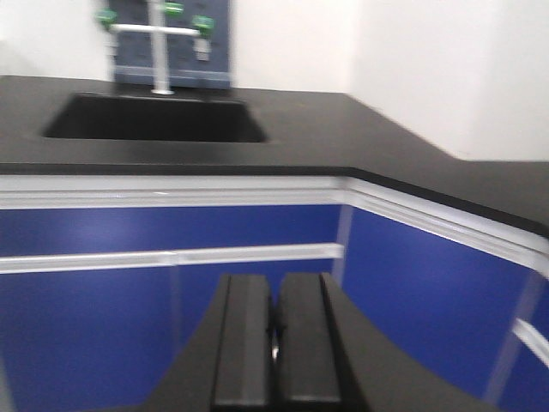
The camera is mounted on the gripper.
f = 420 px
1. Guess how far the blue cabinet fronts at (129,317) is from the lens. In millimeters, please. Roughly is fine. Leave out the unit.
934
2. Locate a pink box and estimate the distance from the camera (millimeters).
pink box not visible
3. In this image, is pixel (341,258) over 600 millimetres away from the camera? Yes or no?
yes
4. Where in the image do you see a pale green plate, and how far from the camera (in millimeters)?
not in this picture
